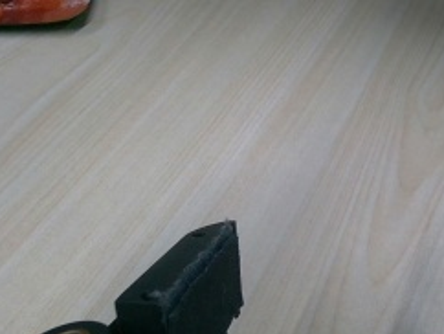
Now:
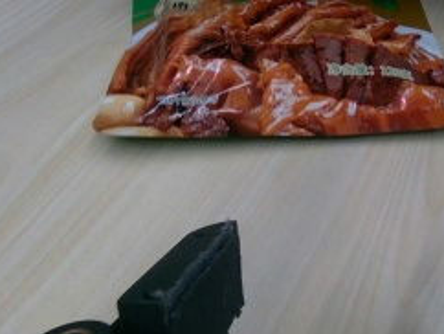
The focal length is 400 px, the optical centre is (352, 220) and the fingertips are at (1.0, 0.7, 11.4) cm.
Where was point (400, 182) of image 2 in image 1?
[373, 163]
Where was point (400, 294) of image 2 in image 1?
[374, 273]
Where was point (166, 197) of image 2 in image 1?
[133, 178]
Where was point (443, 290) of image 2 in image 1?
[417, 269]
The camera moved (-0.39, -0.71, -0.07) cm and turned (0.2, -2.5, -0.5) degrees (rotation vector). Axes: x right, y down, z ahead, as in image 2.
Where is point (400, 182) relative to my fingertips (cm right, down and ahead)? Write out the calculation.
Match in image 1: (373, 163)
Lens distortion: small
Without the rotation = (373, 163) rotated by (-0.2, 2.5, 0.5) degrees = (391, 165)
Disparity in y = 165 − 182 = -17 px
Pixels from centre = 165 − 220 = -55 px
Depth = (focal length × move down − pixels from centre × move ahead) / disparity = (400 × (-0.71) − (-55) × (-0.07)) / (-17) = (-284 − 3.85) / (-17) = -287.85 / (-17) = 16.9 cm
Right of the camera = (x − centre x) × depth / focal length = (400 − 352) × 16.9 / 400 = 2.0 cm
Down from the camera = (y − centre y) × depth / focal length = (182 − 220) × 16.9 / 400 = -1.6 cm
From the fingertips = (right, down, depth) − fingertips = (2.0, -1.6, 16.9) − (1.0, 0.7, 11.4) = (1.0, -2.3, 5.5) cm
Is that point where the fingertips would close? no
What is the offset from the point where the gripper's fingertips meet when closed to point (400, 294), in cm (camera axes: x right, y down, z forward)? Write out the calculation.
Match in image 1: (374, 273)
Lens distortion: small
Without the rotation = (374, 273) rotated by (-0.2, 2.5, 0.5) degrees = (391, 275)
Disparity in y = 275 − 294 = -19 px
Pixels from centre = 275 − 220 = 55 px
Depth = (focal length × move down − pixels from centre × move ahead) / disparity = (400 × (-0.71) − 55 × (-0.07)) / (-19) = (-284 − (-3.85)) / (-19) = -280.15 / (-19) = 14.7 cm
Right of the camera = (x − centre x) × depth / focal length = (400 − 352) × 14.7 / 400 = 1.8 cm
Down from the camera = (y − centre y) × depth / focal length = (294 − 220) × 14.7 / 400 = 2.7 cm
From the fingertips = (right, down, depth) − fingertips = (1.8, 2.7, 14.7) − (1.0, 0.7, 11.4) = (0.8, 2.0, 3.3) cm
Is that point where the fingertips would close? no
